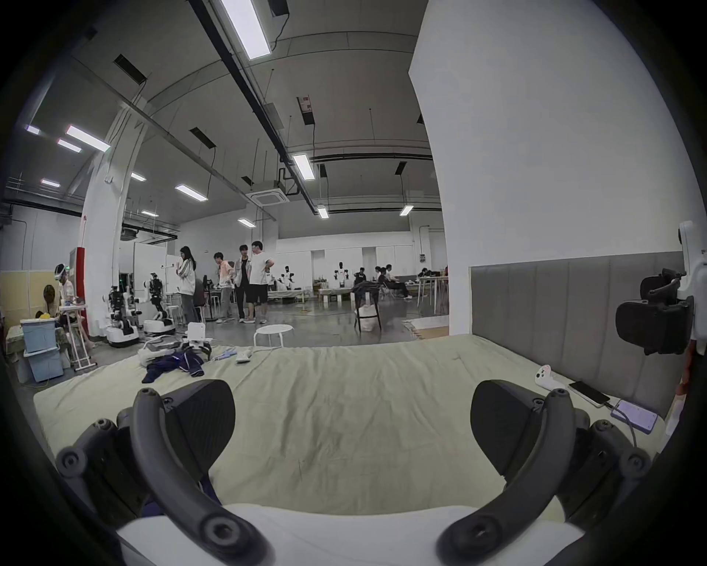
Please determine whether the spot at 312,293 is closer to the camera than the spot at 187,282. (yes/no)

No

Is the separation between the spot at 358,346 and the camera under 0.6 meters? (yes/no)

No

The spot at 342,350 vs the spot at 349,338: is the first one nearer the camera? (yes/no)

Yes

Measure the spot at 187,282 to the spot at 305,216, straight line. (Unit: m)

5.52

